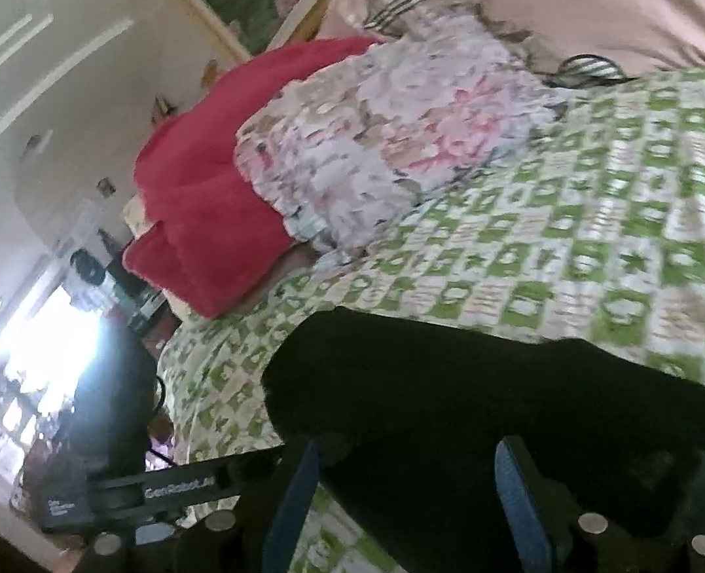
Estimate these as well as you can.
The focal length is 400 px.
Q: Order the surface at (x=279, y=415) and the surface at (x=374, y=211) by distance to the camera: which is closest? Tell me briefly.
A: The surface at (x=279, y=415) sits closer.
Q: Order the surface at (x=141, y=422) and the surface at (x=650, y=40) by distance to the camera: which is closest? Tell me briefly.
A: The surface at (x=141, y=422) sits closer.
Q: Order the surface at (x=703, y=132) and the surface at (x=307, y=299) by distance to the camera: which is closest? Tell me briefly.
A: The surface at (x=703, y=132) sits closer.
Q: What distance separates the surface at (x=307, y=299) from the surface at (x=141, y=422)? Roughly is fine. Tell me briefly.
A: They're about 37 cm apart.
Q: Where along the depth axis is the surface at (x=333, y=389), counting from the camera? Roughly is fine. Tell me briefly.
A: 31 cm.
